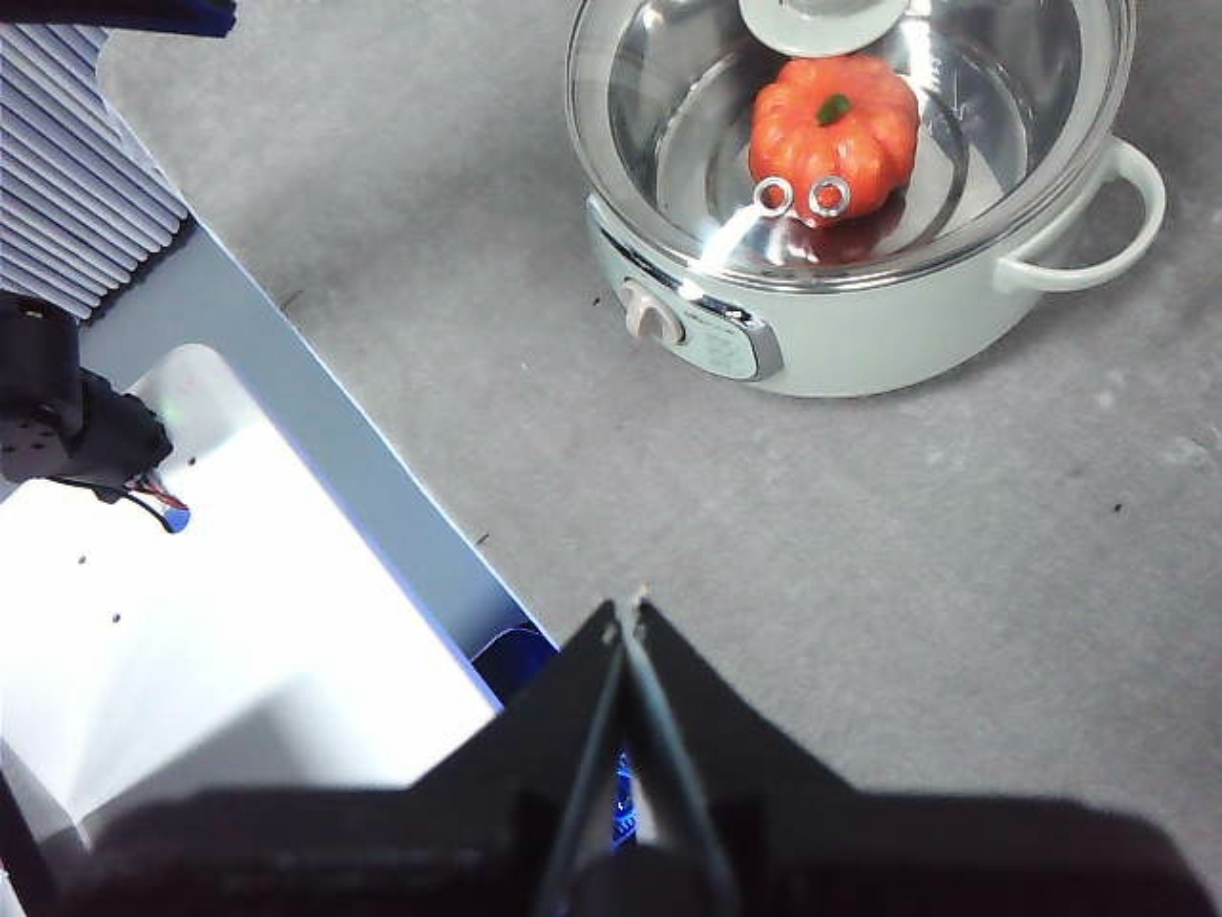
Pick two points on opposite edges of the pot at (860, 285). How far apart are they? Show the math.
Physical size: about 23.8 cm
Edge pixels: (587, 199), (1165, 199)
Apparent size = 1165 - 587 = 578 px
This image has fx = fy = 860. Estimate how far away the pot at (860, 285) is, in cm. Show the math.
Depth = focal length * physical size / apparent size = 860 * 23.8 / 578 = 35.4 cm
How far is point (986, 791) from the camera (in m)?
0.394
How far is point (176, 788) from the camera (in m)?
0.481
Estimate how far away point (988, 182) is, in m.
0.449
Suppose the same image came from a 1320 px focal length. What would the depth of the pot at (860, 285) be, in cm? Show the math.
Depth = focal length * physical size / apparent size = 1320 * 23.8 / 578 = 54.4 cm
